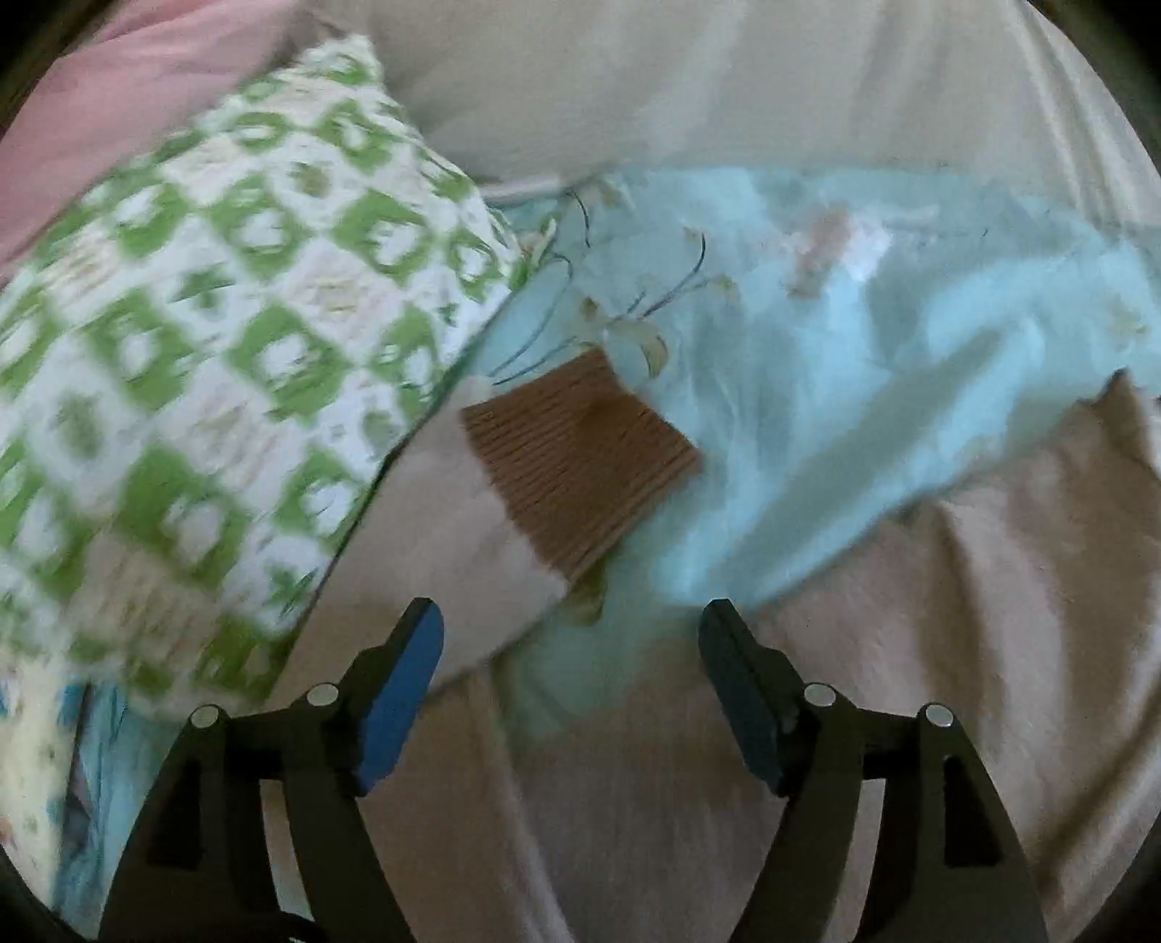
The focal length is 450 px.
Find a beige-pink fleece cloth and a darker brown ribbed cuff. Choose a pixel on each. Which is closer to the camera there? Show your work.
Beige-pink fleece cloth: at (654, 817), depth ≈ 9.2 cm
Darker brown ribbed cuff: at (578, 456), depth ≈ 16.1 cm
Comparison: 9.2 < 16.1
Closer to the camera: beige-pink fleece cloth
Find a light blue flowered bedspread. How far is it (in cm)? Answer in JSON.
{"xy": [864, 339], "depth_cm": 14.7}
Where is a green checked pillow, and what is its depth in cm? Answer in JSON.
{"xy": [223, 339], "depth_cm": 12.2}
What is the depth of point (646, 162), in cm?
25.0
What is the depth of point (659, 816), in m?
0.091
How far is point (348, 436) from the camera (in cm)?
16.4
